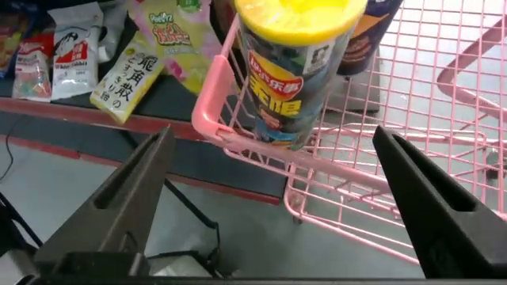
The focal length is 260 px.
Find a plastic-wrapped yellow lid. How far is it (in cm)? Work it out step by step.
Position in the image: (293, 22)
Opposite edges: (243, 22), (356, 22)
Apparent size = 356 - 243 = 113 px
True size ≈ 5.4 cm
Distance from the camera = focal length * true size / apparent size = 260 * 5.4 / 113 = 12.4 cm
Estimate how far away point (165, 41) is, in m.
0.41
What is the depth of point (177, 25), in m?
0.37
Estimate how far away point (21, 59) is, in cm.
63.9
